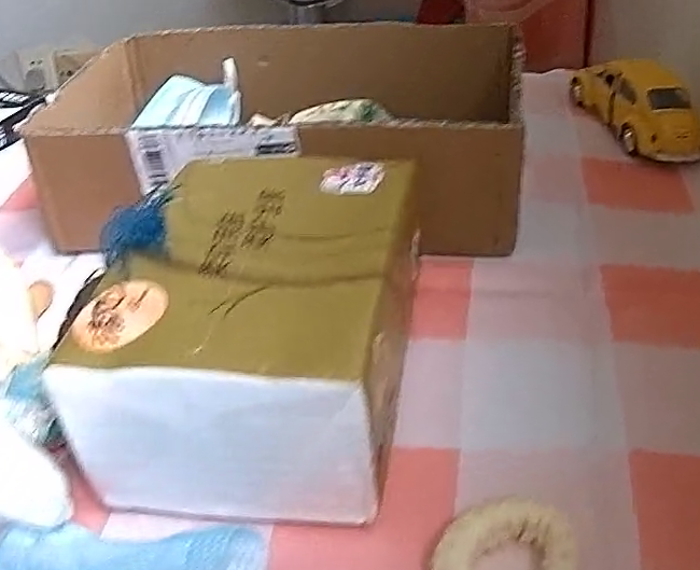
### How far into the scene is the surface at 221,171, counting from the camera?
Its depth is about 30.7 centimeters.

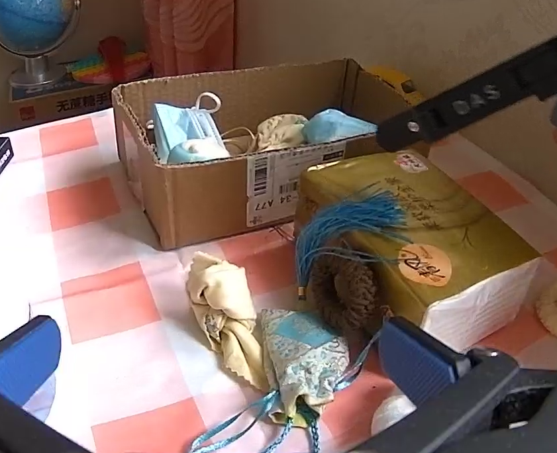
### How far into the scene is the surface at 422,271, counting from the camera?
Its depth is about 24.2 centimeters.

